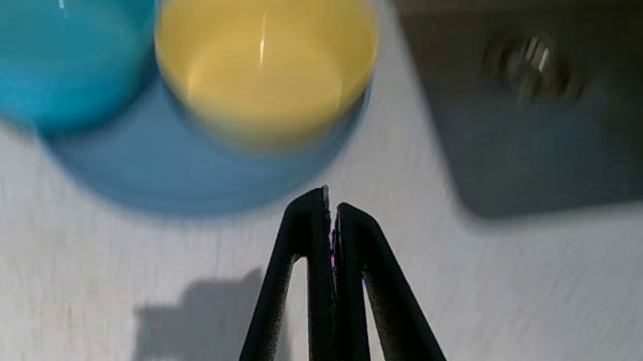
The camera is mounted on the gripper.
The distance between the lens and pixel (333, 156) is 34.8 centimetres.
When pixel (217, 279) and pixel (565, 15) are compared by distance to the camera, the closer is pixel (217, 279).
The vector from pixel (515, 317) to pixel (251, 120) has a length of 17.3 centimetres.
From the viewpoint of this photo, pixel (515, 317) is 31.4 centimetres away.
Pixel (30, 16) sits 32.9 centimetres from the camera.
